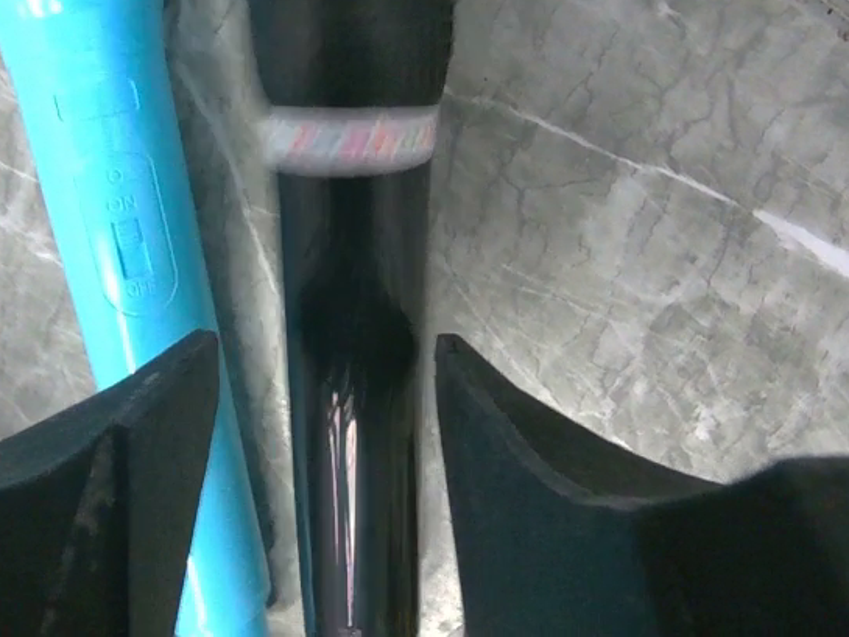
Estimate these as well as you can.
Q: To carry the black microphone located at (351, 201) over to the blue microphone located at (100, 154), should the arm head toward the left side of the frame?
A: Yes
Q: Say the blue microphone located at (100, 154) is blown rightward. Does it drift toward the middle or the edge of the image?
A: The middle
